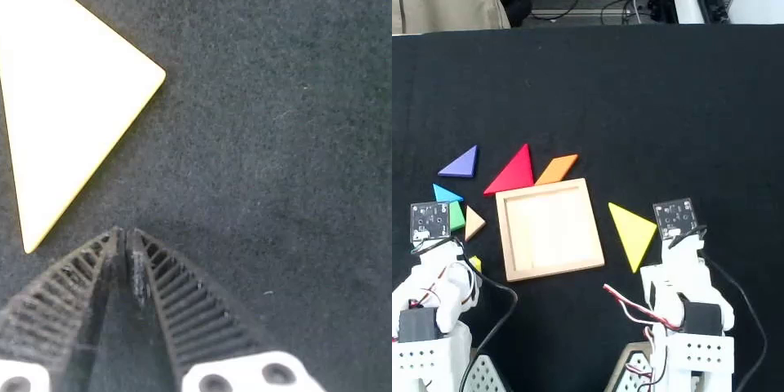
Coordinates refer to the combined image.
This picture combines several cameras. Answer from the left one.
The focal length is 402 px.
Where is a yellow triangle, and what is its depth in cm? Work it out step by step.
Pixel: (57, 94)
Edges: (5, 116), (152, 96)
Apparent size = sqrt((152 - 5)^2 + (116 - 96)^2) = 148 px
Real size ≈ 5.4 cm
Depth = focal length * real size / apparent size = 402 * 5.4 / 148 = 14.7 cm
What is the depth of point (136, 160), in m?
0.153
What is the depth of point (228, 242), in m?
0.156
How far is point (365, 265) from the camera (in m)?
0.158
